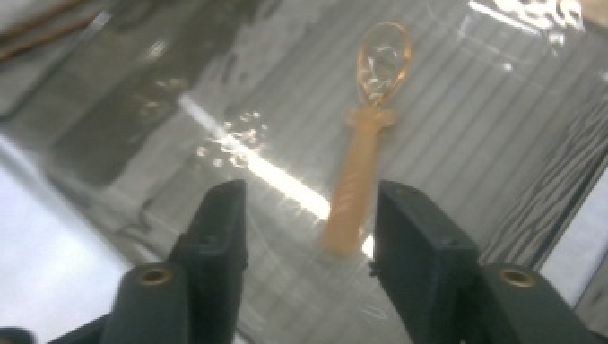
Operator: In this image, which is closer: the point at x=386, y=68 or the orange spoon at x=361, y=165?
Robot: The closer one is the orange spoon at x=361, y=165.
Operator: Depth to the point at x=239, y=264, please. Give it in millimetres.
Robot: About 84 millimeters from the camera.
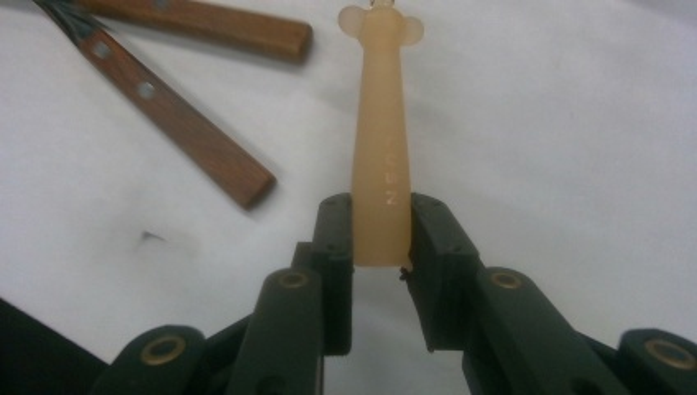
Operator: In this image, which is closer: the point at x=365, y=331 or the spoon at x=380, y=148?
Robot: The closer one is the spoon at x=380, y=148.
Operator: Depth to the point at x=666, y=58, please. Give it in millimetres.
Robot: About 140 millimeters from the camera.
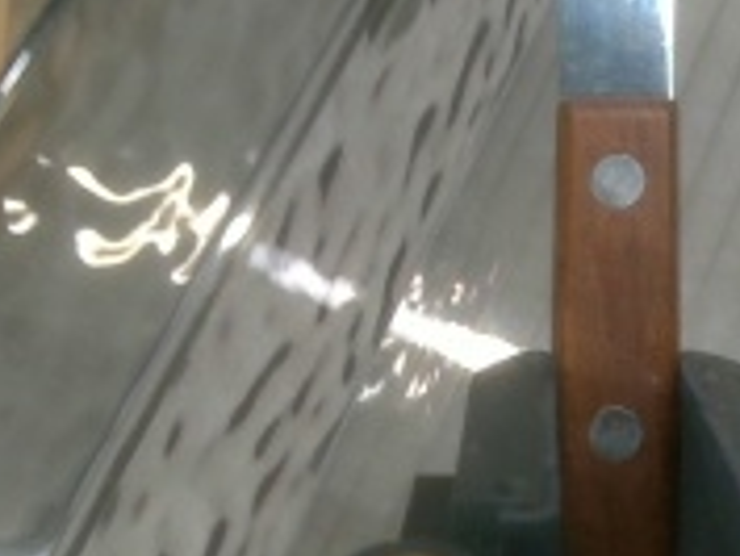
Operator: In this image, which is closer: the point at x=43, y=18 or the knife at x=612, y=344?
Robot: The closer one is the knife at x=612, y=344.
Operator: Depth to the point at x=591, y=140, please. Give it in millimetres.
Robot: About 84 millimeters from the camera.
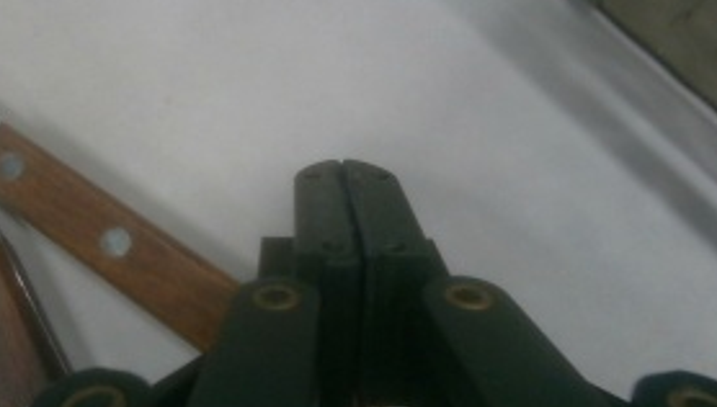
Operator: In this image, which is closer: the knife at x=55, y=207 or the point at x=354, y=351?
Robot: The closer one is the point at x=354, y=351.
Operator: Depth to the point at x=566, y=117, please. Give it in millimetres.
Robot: About 132 millimeters from the camera.
